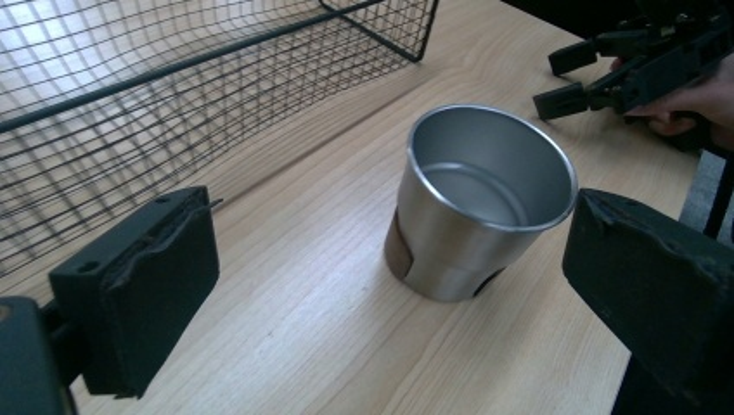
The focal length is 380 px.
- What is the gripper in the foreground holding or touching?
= It doesn't appear to be holding anything; a metal cup is between its open jaws.
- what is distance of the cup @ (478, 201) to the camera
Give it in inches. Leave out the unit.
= 8.6
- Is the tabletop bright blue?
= No, the tabletop is light wood-coloured.
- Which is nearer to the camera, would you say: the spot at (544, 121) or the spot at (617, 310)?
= spot at (617, 310)
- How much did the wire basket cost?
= I can't tell the wire basket's price from the photo.
